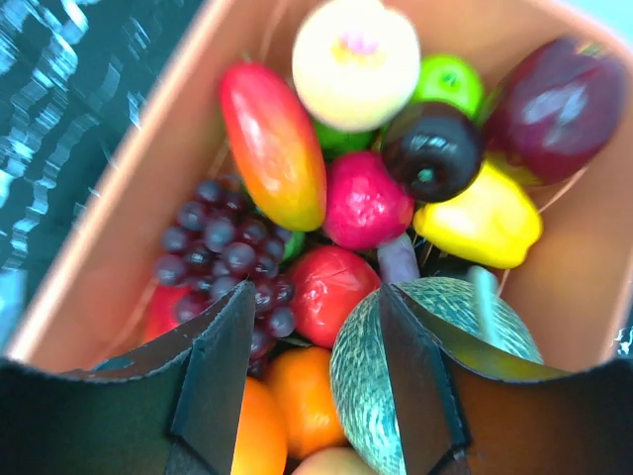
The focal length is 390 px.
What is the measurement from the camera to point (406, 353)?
10.4 centimetres

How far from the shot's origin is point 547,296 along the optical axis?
263mm

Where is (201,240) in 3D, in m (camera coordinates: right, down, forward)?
(-0.076, 0.000, 0.248)

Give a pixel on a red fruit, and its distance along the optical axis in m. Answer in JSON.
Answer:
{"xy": [330, 287], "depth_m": 0.274}

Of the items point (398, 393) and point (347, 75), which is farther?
point (347, 75)

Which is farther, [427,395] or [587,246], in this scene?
[587,246]

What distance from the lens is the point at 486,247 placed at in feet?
0.919

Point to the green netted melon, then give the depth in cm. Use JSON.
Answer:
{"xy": [361, 386], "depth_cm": 19.6}

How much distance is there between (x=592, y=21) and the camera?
221 millimetres

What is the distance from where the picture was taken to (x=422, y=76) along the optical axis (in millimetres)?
267

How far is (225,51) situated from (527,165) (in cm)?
19.9

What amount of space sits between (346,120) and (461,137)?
6.8 cm

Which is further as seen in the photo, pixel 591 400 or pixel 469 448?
pixel 469 448

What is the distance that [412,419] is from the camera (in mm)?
98

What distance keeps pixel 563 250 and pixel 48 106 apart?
1.454 feet

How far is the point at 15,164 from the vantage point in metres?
0.338

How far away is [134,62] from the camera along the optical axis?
0.362 m

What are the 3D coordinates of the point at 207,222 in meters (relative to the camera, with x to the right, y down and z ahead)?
(-0.073, -0.013, 0.251)

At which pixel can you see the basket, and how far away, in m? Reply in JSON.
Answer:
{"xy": [120, 228], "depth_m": 0.202}

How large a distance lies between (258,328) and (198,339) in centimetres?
15.7
